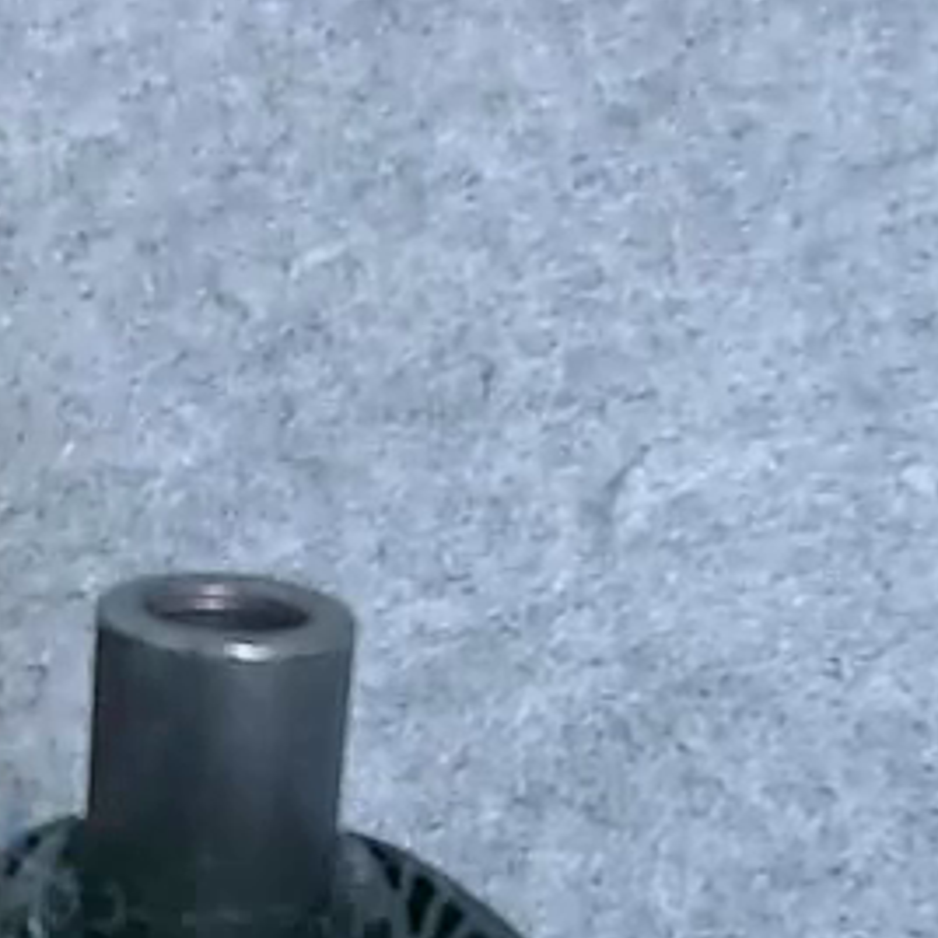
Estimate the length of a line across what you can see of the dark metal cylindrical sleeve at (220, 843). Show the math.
Actual size: about 2.0 cm
Opposite edges: (79, 834), (337, 851)
Apparent size = sqrt((337 - 79)^2 + (851 - 834)^2) = 259 px
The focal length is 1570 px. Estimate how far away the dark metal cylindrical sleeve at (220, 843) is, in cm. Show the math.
Depth = focal length * actual size / apparent size = 1570 * 2.0 / 259 = 12.1 cm
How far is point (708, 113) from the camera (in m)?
0.247
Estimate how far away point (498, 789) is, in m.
0.204
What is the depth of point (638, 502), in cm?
21.8
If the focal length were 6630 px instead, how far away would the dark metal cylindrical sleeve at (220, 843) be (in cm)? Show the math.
Depth = focal length * actual size / apparent size = 6630 * 2.0 / 259 = 51.2 cm
